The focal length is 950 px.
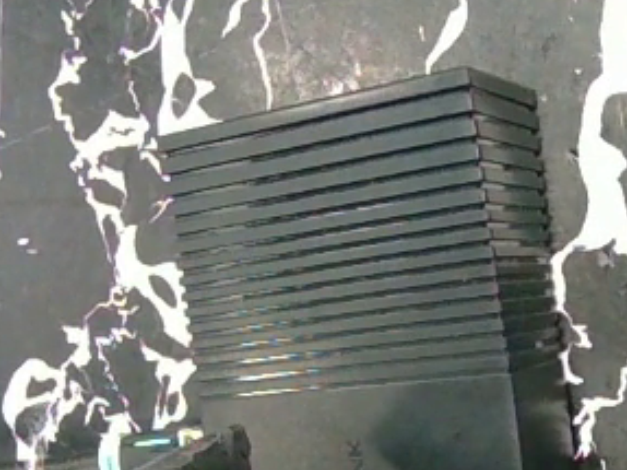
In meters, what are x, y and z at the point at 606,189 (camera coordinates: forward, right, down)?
(0.169, 0.053, -0.009)

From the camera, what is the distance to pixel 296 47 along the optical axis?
207mm

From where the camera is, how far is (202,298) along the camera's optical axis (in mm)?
187

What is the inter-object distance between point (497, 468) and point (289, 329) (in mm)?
46

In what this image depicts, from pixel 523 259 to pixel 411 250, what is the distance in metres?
0.020

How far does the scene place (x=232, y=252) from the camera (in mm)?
183

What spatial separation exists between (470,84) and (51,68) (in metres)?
0.122

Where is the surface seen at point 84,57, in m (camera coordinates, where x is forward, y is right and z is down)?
(0.239, -0.049, -0.039)

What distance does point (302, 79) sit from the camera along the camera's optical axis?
20.6 centimetres

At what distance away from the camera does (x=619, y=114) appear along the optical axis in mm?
168

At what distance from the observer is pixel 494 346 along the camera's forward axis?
15.3 cm

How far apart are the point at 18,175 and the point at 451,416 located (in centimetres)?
13.7

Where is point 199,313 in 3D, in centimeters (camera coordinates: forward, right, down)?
(18.7, -2.0, 1.5)

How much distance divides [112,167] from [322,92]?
58 mm

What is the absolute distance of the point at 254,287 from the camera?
0.590ft

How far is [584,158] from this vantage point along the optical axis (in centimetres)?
17.1

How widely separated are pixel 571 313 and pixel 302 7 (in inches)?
3.33

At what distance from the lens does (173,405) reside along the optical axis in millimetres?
225
